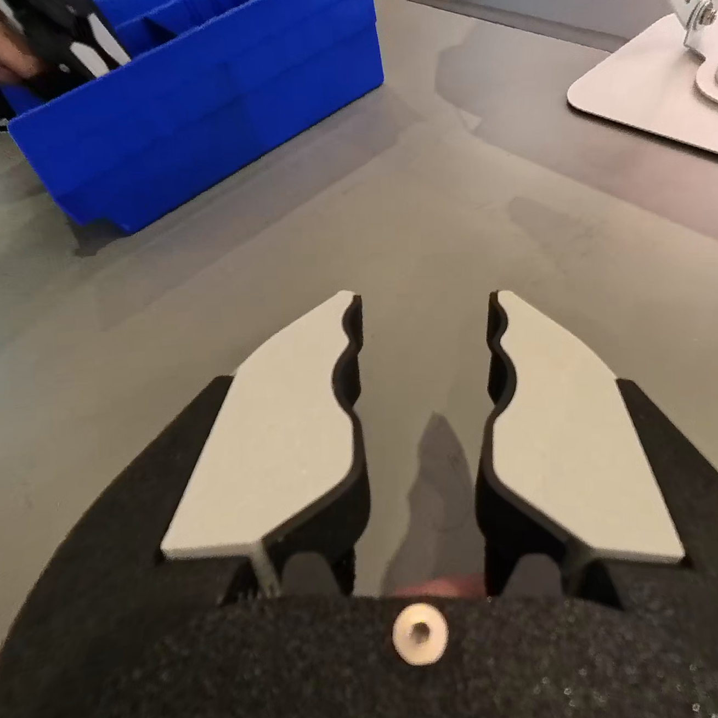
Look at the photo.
(1) What's the straight distance from the surface at 655,335 over to the surface at 366,331? Round it.
Solution: approx. 15 centimetres
(2) Give an estimate of the distance between the surface at 150,387 and the surface at 667,27. Round it.
Solution: approx. 47 centimetres
(3) What's the camera depth reading for the surface at 655,335? Round it.
Solution: approx. 19 centimetres
